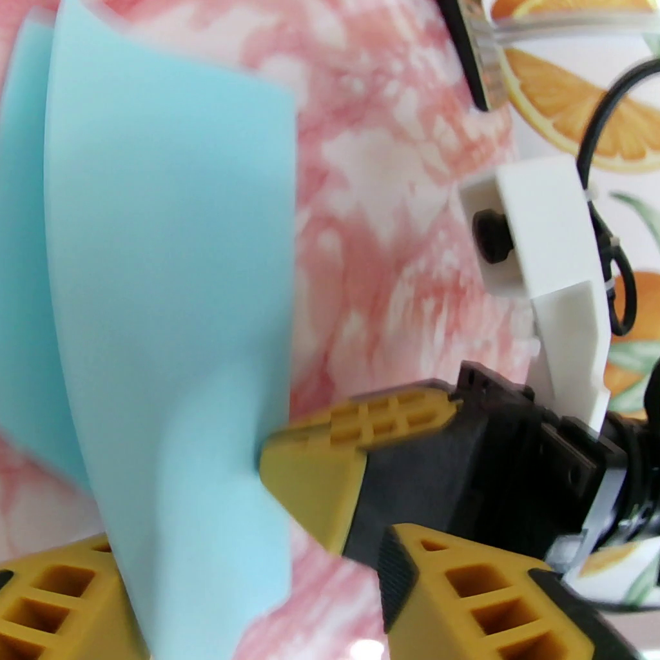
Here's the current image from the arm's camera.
The lateral move that lines the hand up with the thin pale-blue paper sheet at (x=168, y=258) is 0.019 meters to the left.
The along-axis distance from the fingertips to the thin pale-blue paper sheet at (x=168, y=258) works out to 0.051 meters.
From the wrist cam's viewpoint, getting the tool on the thin pale-blue paper sheet at (x=168, y=258) means going up.
